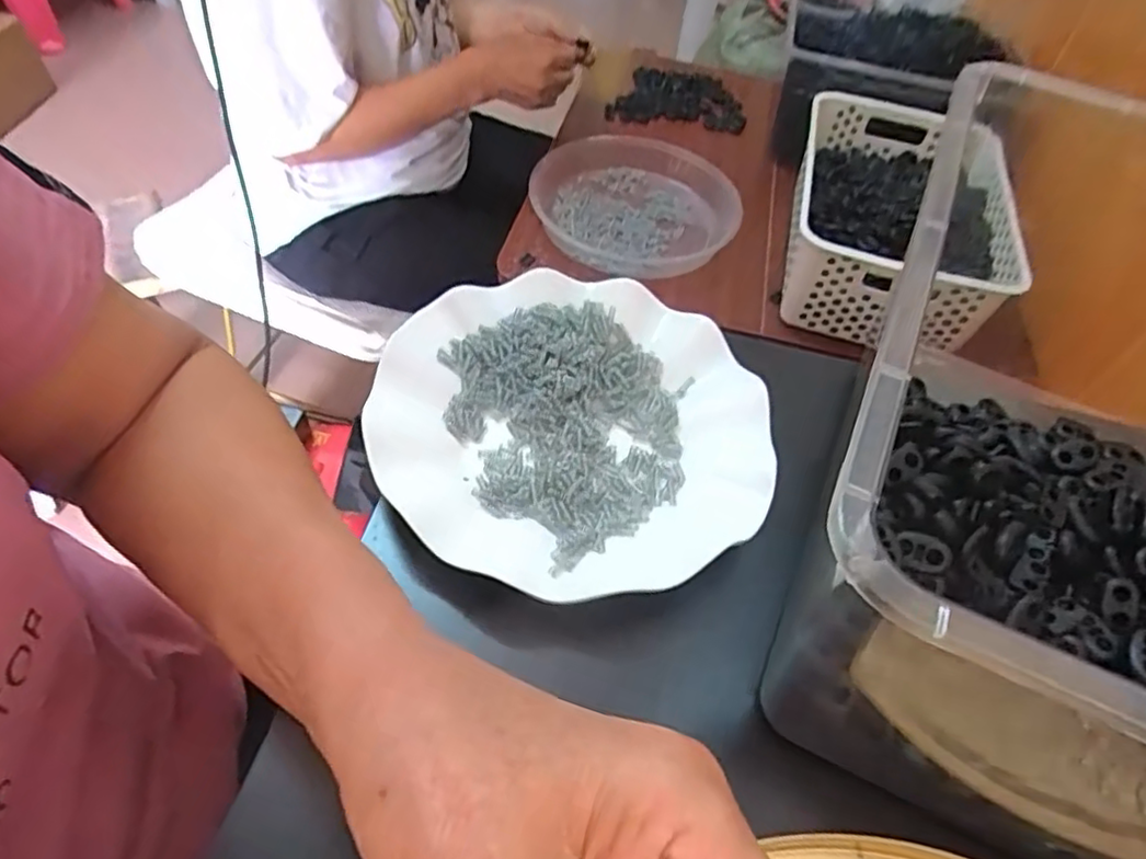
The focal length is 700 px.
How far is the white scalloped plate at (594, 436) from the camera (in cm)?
33.3
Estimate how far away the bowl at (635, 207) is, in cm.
81.6
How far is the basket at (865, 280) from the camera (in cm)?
74.8
